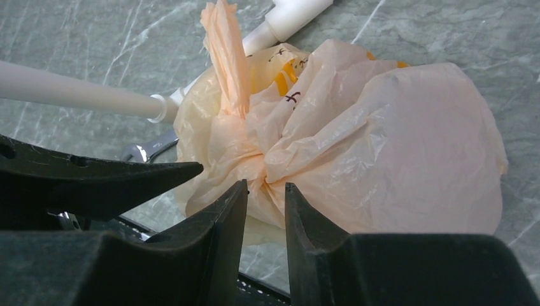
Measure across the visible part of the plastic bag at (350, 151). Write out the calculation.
True span ≈ 25.3 cm
Opposite edges: (179, 108), (499, 189)
Span in the image = √((499 − 179)² + (189 − 108)²) = 330 px
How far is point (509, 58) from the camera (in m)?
0.242
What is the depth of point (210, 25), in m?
0.240
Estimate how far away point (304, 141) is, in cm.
15.7
